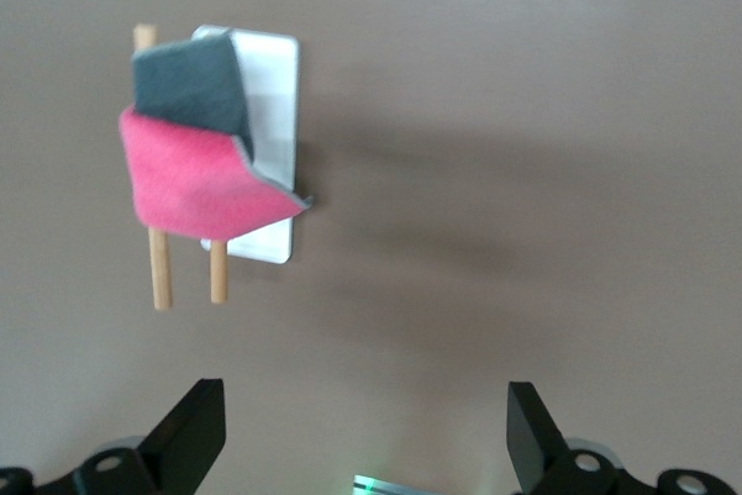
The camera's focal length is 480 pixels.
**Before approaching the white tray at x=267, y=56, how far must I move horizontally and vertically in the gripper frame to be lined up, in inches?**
Move the gripper 4.7 in to the left and 7.3 in up.

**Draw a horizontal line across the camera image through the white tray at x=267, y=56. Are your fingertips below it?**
Yes.

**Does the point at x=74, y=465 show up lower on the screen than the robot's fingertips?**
Yes.

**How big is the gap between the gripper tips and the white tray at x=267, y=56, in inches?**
Distance is 15.3 in.

